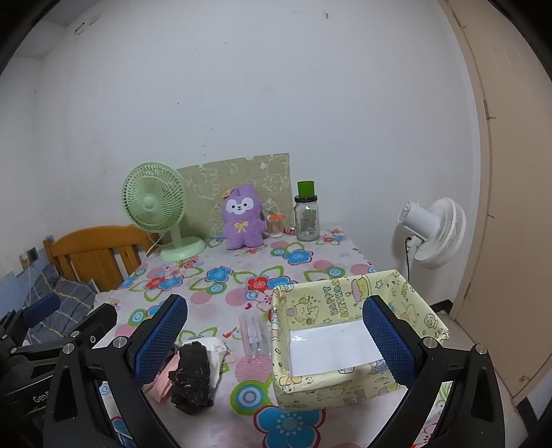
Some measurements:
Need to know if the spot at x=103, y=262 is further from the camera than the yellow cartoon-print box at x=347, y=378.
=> Yes
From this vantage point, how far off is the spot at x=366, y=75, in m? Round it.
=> It's roughly 0.60 m from the lens.
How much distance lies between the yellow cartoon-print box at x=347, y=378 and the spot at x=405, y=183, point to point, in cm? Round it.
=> I'd say 86 cm.
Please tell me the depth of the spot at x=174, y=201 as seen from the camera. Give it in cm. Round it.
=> Its depth is about 55 cm.
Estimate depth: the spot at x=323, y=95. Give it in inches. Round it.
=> Depth: 25 in.
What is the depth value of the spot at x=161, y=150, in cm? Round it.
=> Depth: 69 cm.
